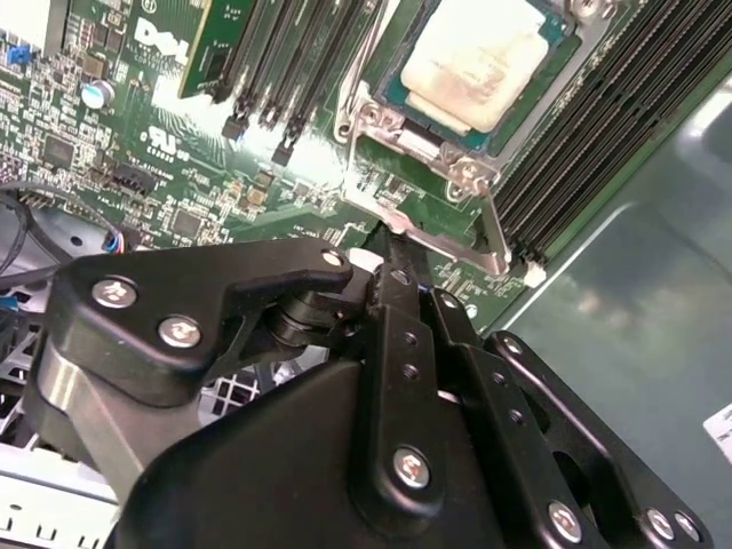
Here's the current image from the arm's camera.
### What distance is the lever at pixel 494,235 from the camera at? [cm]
19.5 centimeters

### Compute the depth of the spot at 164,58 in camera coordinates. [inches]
6.7 inches

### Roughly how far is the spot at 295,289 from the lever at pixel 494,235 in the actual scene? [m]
0.119 meters

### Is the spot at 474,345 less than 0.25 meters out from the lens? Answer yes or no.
Yes

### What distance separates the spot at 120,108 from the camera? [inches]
7.1 inches

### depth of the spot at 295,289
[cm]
10.2 centimeters

